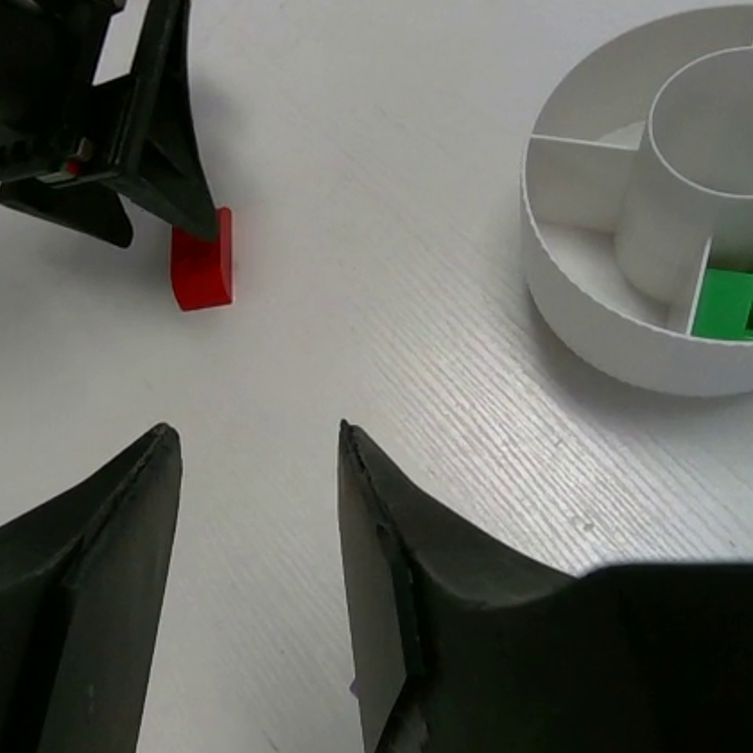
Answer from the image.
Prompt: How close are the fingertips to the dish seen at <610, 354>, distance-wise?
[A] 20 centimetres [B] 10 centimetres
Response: A

